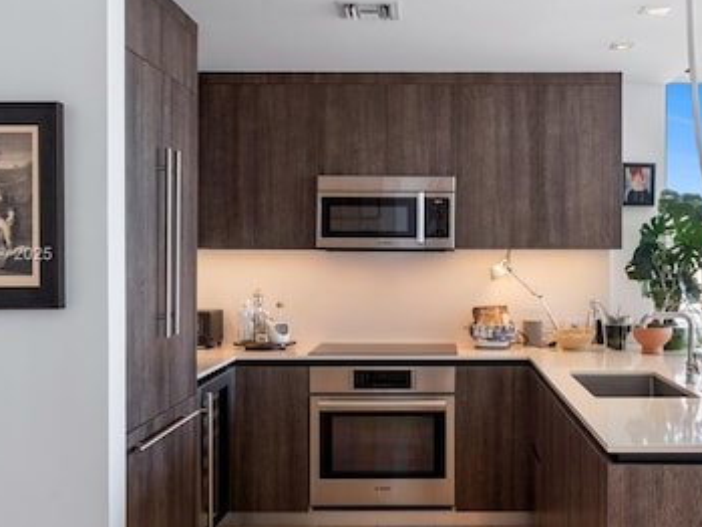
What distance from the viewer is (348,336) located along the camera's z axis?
206 inches

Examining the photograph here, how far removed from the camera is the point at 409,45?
4.16 metres

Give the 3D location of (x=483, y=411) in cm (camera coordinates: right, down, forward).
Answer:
(73, 81, 447)

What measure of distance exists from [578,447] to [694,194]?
266 centimetres

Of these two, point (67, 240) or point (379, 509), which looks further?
point (379, 509)

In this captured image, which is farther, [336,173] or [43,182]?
[336,173]

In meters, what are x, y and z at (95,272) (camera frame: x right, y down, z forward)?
(-0.81, 0.03, 2.75)

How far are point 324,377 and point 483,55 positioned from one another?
1929 mm

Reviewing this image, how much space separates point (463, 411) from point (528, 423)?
355 mm

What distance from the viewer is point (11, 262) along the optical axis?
108 inches

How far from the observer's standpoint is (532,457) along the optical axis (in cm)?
436

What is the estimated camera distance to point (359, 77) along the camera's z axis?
4.82 meters

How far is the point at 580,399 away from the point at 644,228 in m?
1.97

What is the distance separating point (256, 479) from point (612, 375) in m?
2.00

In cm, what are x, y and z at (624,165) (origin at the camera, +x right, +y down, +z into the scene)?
(170, -61, 500)

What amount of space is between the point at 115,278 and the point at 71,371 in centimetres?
32

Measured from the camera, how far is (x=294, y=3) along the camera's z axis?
11.4 feet

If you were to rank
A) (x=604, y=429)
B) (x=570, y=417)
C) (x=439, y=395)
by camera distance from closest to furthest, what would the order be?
1. (x=604, y=429)
2. (x=570, y=417)
3. (x=439, y=395)

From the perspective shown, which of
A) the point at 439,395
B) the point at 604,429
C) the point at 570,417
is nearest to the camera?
the point at 604,429

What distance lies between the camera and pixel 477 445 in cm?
448

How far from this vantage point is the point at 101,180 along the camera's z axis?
2.75m

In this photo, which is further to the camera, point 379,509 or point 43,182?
point 379,509

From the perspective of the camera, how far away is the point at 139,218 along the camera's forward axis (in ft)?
10.0
